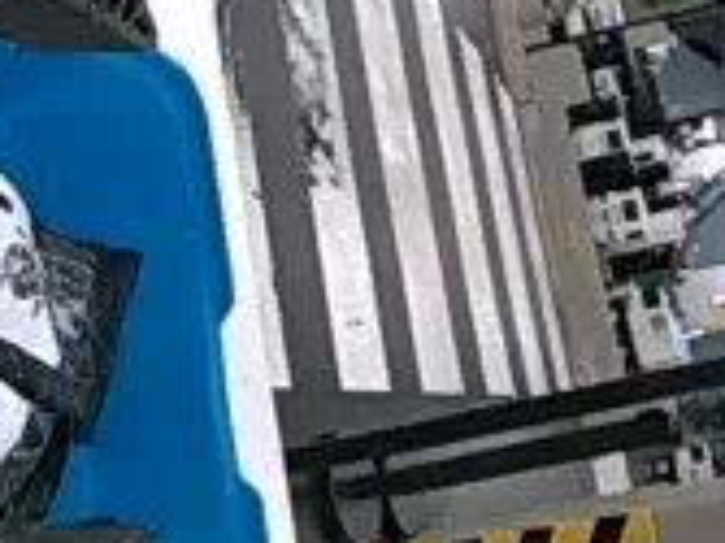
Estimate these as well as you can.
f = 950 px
Less than 2 m between the lens and the spot at x=327, y=110? True or false?

False.

For this image, determine the depth of the spot at x=293, y=201. (in meters)

2.70 m.

The spot at x=2, y=354 is how far from the camera? (in meters)

0.37 m.

From this vantage point, how far off is the spot at x=544, y=41? (in meters)

7.47 m.

